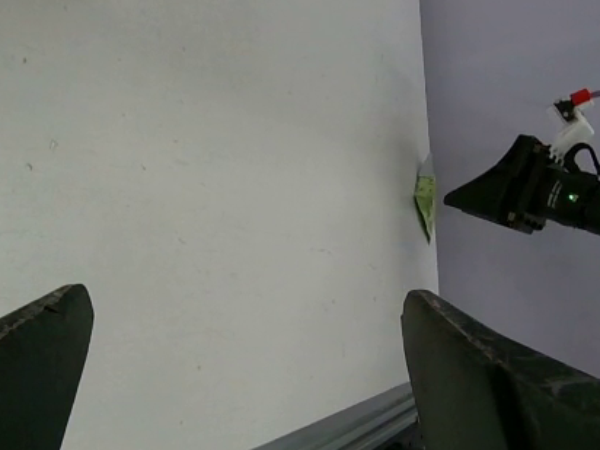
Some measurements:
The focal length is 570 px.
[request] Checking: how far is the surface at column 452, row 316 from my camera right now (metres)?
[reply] 0.118 metres.
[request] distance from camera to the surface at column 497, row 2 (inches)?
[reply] 34.8 inches from the camera.
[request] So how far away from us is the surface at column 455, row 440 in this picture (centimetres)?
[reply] Approximately 10.9 centimetres.
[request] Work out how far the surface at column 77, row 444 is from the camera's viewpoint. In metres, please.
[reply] The camera is 0.296 metres from the surface at column 77, row 444.
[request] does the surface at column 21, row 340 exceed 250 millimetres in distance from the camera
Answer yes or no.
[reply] No.
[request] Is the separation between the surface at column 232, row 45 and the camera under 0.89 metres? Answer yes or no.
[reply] Yes.
